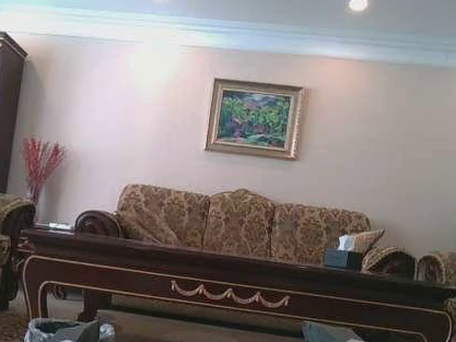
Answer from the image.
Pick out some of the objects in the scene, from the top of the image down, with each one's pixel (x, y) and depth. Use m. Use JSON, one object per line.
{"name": "framed painting", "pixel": [250, 118], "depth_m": 3.688}
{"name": "patterned cushion", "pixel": [145, 212], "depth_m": 3.022}
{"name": "patterned cushion", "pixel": [238, 222], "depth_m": 3.377}
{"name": "patterned cushion", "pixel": [301, 234], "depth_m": 3.291}
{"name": "patterned cushion", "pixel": [363, 242], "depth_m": 2.813}
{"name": "tissue box", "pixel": [343, 259], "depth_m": 1.881}

